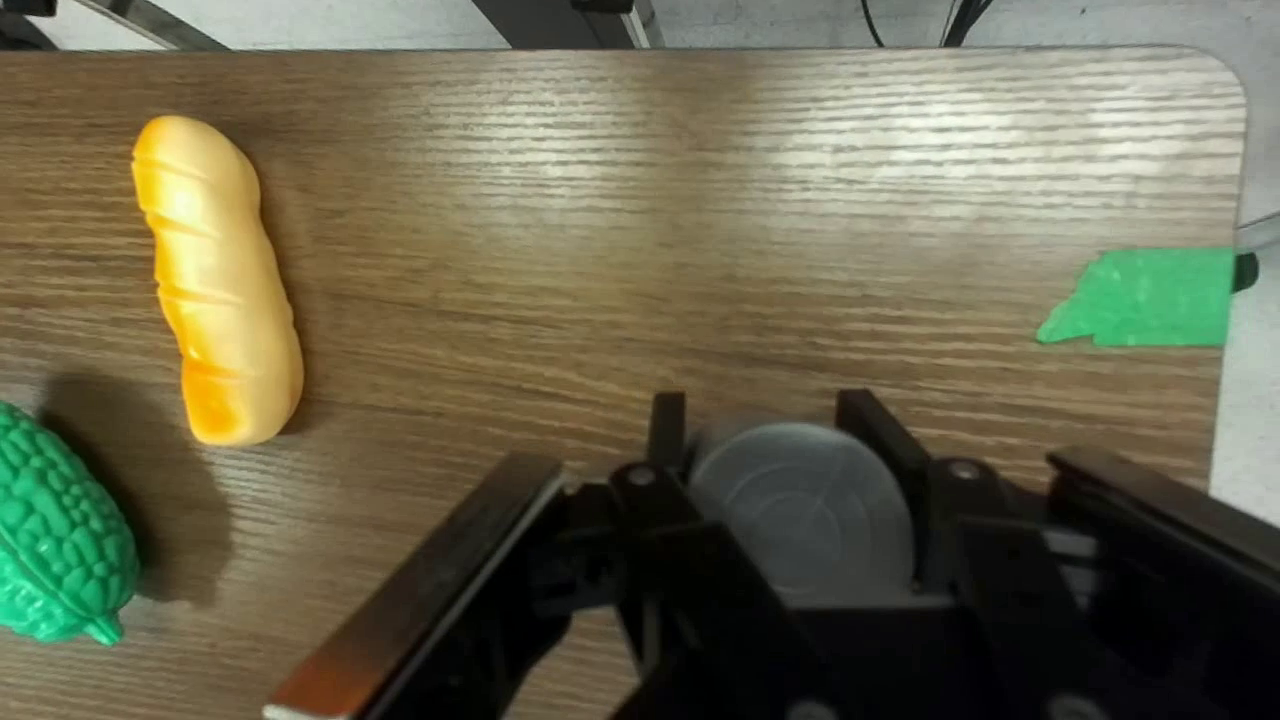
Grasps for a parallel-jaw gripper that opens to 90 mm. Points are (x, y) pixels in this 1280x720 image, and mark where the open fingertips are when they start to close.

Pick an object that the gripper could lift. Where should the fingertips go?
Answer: [[140, 321], [338, 236]]

